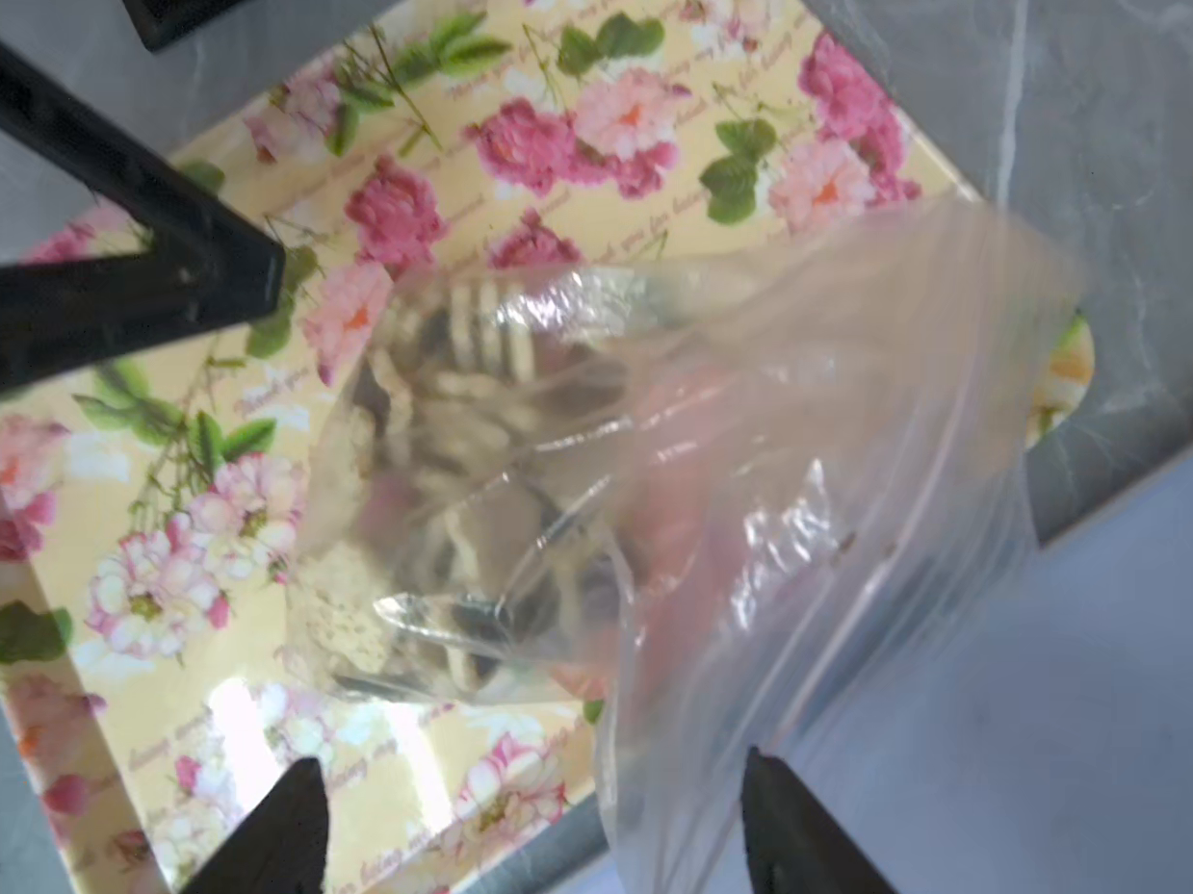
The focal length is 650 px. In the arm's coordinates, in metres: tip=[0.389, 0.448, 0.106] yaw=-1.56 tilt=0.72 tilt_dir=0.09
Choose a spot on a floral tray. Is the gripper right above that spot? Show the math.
Floral tray: pixel (604, 95)
Going straight down, the gripper lands at: (560, 709)
Error right in the image ≈ 0.014 m
Error up in the image ≈ 0.177 m
Image right, in the arm's axes = (cos(yaw), sin(yaw)) = (cos(-1.56), sin(-1.56)) = (0.011, -1.000)
Image up, in the arm's axes = (-sin(yaw), cos(yaw)) = (1.000, 0.011)
Move = error right × image right + error up × image up = 0.014 × (0.011, -1.000) + 0.177 × (1.000, 0.011) = (0.177, -0.012) m
New position = tip + move = (0.389, 0.448) + (0.177, -0.012) = (0.566, 0.436) m
Distance to move = √(0.177² + (-0.012)²) = 0.177 m
Lined up (within 0.02 m)? 0.177 ≥ 0.02, so no
